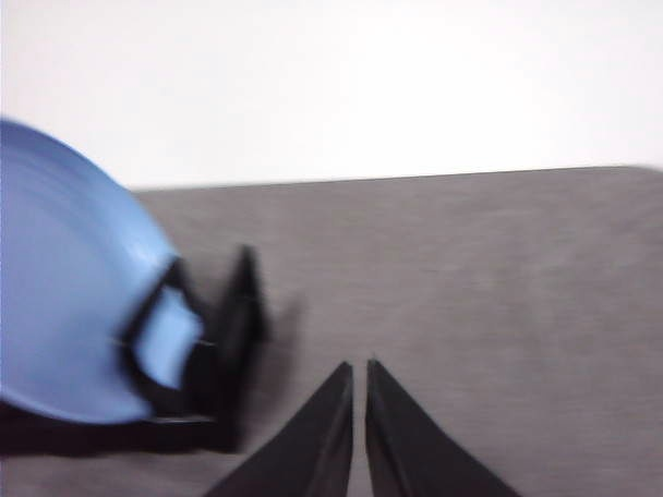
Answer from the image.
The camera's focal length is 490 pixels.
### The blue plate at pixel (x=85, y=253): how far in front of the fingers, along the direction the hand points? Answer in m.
0.225

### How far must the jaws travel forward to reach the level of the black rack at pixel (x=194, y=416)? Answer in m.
0.132

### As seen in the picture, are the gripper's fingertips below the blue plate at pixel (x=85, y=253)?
yes

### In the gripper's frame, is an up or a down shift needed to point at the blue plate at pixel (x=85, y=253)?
down

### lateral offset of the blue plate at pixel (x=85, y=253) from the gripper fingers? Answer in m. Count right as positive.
-0.193

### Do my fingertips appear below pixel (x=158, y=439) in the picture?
no

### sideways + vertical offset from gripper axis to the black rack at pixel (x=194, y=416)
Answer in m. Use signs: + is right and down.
[-0.096, 0.118]

